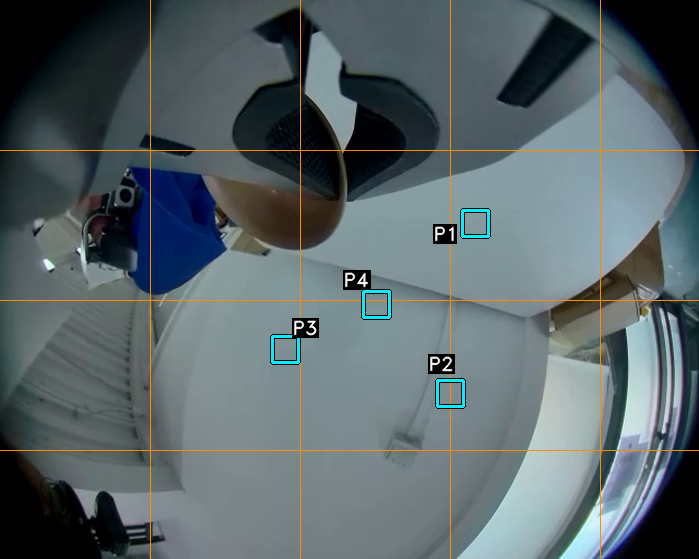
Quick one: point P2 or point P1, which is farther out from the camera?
Point P2
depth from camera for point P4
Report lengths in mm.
606 mm
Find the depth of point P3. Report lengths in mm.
625 mm
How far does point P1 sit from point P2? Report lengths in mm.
463 mm
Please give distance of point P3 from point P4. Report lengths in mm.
411 mm
